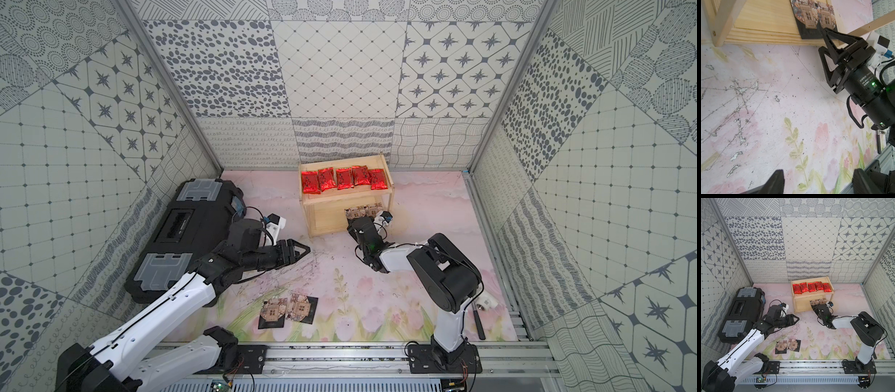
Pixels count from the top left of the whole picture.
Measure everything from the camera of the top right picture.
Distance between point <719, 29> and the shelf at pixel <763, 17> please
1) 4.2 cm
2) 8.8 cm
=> 2
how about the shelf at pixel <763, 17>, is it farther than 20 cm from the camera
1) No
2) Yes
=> 2
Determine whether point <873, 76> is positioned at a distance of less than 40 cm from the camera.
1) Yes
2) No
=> 1
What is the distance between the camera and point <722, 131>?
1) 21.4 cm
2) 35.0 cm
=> 1
